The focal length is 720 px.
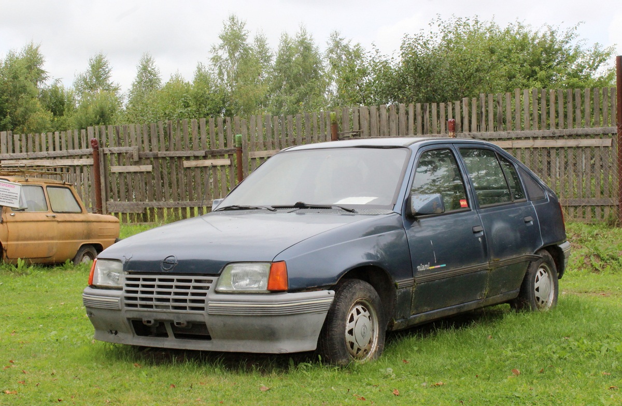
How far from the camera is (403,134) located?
12922 millimetres

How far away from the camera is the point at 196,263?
4605 millimetres

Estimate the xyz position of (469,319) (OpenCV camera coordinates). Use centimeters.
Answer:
(151, 110, 685)

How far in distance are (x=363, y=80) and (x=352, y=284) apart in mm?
17918

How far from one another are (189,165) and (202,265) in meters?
10.3

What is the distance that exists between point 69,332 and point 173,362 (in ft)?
6.30

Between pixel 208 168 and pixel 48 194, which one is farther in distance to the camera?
pixel 208 168

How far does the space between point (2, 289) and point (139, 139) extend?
6.57 m

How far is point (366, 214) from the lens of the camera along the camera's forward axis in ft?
17.2

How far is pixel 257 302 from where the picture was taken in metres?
4.41

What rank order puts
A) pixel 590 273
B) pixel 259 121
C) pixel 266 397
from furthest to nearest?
pixel 259 121 > pixel 590 273 > pixel 266 397

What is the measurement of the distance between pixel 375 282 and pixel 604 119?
802cm

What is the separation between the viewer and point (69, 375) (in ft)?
15.9

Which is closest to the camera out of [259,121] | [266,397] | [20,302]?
[266,397]

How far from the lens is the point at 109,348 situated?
18.0 feet

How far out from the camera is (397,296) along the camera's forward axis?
5.16 metres

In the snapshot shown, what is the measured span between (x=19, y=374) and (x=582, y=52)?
37.6 meters

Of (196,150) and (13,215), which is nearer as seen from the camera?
(13,215)

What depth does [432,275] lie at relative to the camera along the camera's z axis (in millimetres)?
5441

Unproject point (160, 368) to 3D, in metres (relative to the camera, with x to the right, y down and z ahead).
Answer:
(-1.01, 1.11, 4.84)

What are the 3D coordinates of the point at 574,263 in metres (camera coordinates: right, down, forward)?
(3.81, 0.87, 10.43)

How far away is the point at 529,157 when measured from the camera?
12141 mm

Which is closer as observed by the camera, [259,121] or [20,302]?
[20,302]
